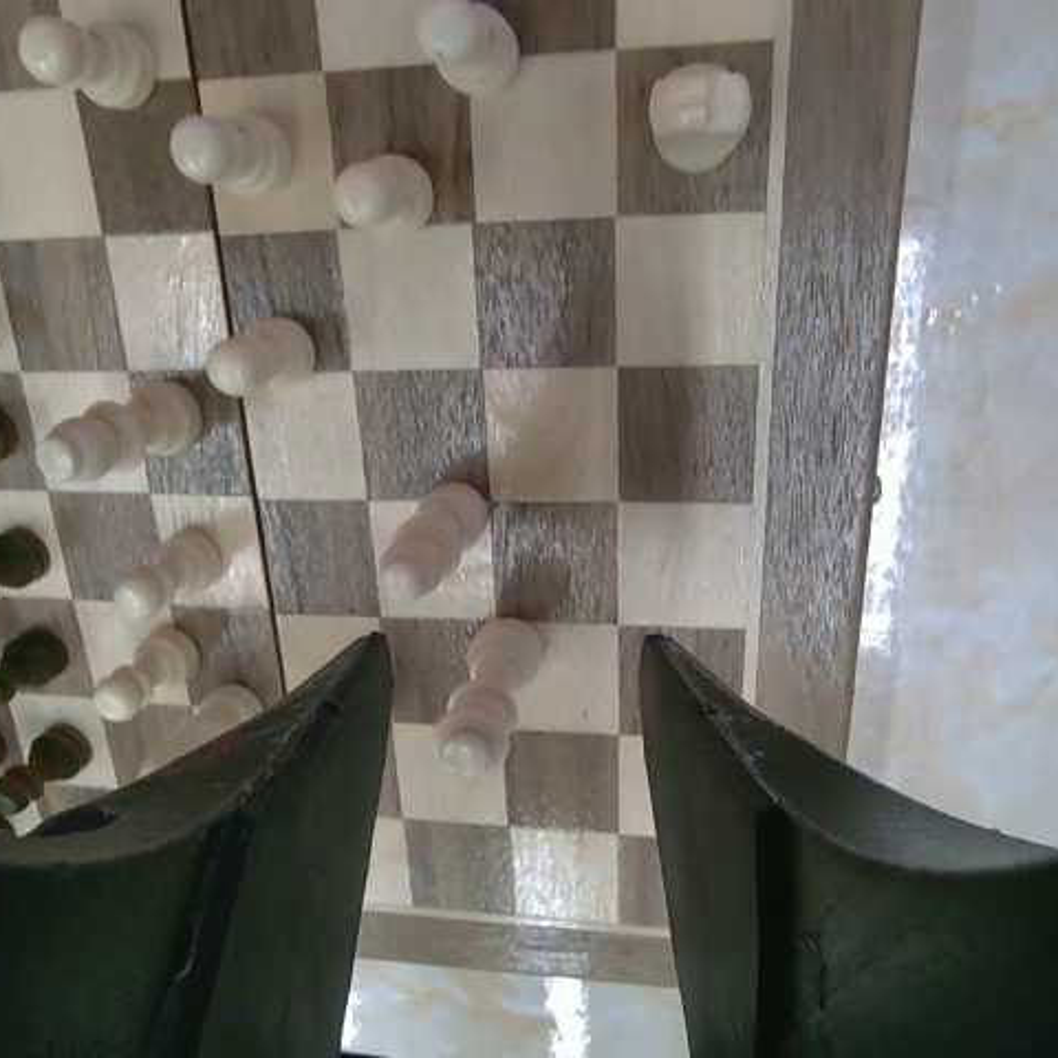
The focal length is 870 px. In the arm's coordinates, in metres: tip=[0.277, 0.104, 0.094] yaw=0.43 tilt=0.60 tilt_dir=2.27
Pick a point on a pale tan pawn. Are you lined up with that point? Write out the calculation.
Pale tan pawn: pixel (505, 651)
Where the gripper would land if it went straight down: (563, 551)
Error right in the image ≈ -0.011 m
Error up in the image ≈ -0.021 m
Image right, in the arm's axes = (cos(yaw), sin(yaw)) = (cos(0.43), sin(0.43)) = (0.909, 0.417)
Image up, in the arm's axes = (-sin(yaw), cos(yaw)) = (-0.417, 0.909)
Move = error right · image right + error up · image up = -0.011 · (0.909, 0.417) + (-0.021) · (-0.417, 0.909) = (-0.001, -0.024) m
New position = tip + move = (0.277, 0.104) + (-0.001, -0.024) = (0.276, 0.080) m
Length of the move = √((-0.001)² + (-0.024)²) = 0.024 m
Lined up (within 0.02 m)? 0.024 ≥ 0.02, so no
